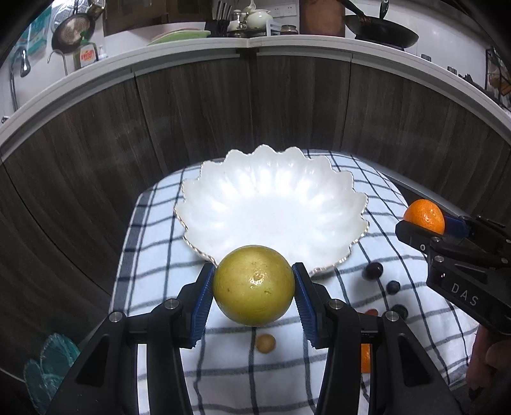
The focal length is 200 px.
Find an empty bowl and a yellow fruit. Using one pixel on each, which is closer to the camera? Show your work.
Empty bowl: at (357, 220), depth ~ 24.8 cm
Yellow fruit: at (253, 285), depth ~ 8.7 cm
Depths: 8.7 < 24.8
Closer: yellow fruit
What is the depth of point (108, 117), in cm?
32.7
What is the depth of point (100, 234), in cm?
43.3
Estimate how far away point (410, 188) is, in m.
0.482
